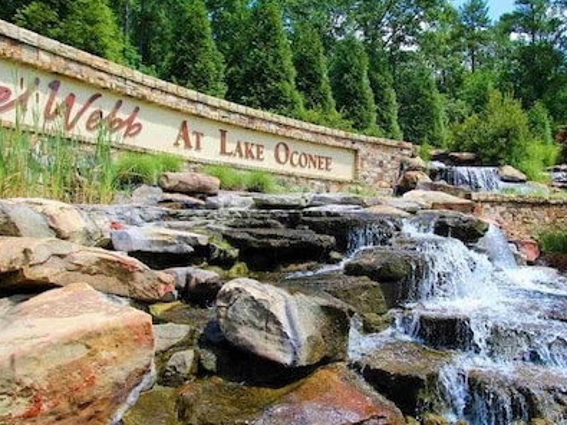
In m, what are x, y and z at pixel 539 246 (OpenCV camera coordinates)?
(4.41, 0.58, 7.57)

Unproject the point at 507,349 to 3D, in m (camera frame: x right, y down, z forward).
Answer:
(1.73, 1.06, 3.41)

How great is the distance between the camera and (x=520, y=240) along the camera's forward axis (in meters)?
7.32

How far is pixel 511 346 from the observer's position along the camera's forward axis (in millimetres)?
3411

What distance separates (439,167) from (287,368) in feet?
31.2

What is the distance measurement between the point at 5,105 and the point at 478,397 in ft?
17.1

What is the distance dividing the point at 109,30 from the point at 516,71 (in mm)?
25765

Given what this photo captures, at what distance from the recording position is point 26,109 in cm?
521

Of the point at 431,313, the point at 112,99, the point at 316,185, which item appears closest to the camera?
the point at 431,313

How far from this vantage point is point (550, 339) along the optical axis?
3386 millimetres

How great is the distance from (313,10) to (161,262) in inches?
819

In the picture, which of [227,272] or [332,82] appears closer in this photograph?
[227,272]

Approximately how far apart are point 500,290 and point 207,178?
12.5 ft

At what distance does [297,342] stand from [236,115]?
5599mm

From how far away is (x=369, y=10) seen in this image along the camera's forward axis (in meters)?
20.8

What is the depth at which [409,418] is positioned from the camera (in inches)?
111

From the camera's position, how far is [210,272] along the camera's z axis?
3.75 meters

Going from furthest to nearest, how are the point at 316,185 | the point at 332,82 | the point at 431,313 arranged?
the point at 332,82 → the point at 316,185 → the point at 431,313

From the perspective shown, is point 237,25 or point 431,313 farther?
point 237,25

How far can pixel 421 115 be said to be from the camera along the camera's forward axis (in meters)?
17.4

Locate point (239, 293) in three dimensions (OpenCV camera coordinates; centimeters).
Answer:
(-26, 49, 284)

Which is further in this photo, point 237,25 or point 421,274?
point 237,25

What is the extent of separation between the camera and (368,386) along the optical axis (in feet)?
9.13
